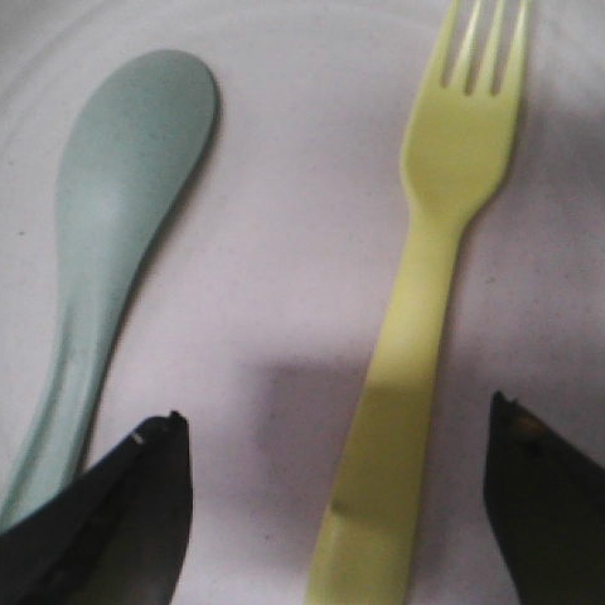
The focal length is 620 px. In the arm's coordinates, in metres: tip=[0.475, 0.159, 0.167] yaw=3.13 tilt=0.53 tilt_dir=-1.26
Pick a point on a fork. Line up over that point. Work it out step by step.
Fork: at (427, 290)
Going straight down, the gripper lands at: (359, 442)
Offset right in the picture ~ 0.017 m
Offset up in the picture ~ 0.035 m
Picture right, in the arm's axes = (cos(yaw), sin(yaw)) = (cos(3.13), sin(3.13)) = (-1.000, 0.012)
Picture up, in the arm's axes = (-sin(yaw), cos(yaw)) = (-0.012, -1.000)
Move = offset right * picture right + offset up * picture up = 0.017 * (-1.000, 0.012) + 0.035 * (-0.012, -1.000) = (-0.017, -0.035) m
Goal = tip + move = (0.475, 0.159) + (-0.017, -0.035) = (0.458, 0.124) m
Length of the move = sqrt((-0.017)**2 + (-0.035)**2) = 0.039 m
Lined up before the move (within 0.02 m)? 0.039 >= 0.02, so no
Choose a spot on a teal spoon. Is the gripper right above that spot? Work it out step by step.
Teal spoon: at (112, 251)
Going straight down, the gripper lands at: (359, 442)
Offset right in the picture ~ -0.059 m
Offset up in the picture ~ 0.046 m
Picture right, in the arm's axes = (cos(yaw), sin(yaw)) = (cos(3.13), sin(3.13)) = (-1.000, 0.012)
Picture up, in the arm's axes = (-sin(yaw), cos(yaw)) = (-0.012, -1.000)
Move = offset right * picture right + offset up * picture up = -0.059 * (-1.000, 0.012) + 0.046 * (-0.012, -1.000) = (0.058, -0.047) m
Goal = tip + move = (0.475, 0.159) + (0.058, -0.047) = (0.533, 0.112) m
Length of the move = sqrt(0.058**2 + (-0.047)**2) = 0.075 m
Lined up (within 0.02 m)? 0.075 >= 0.02, so no
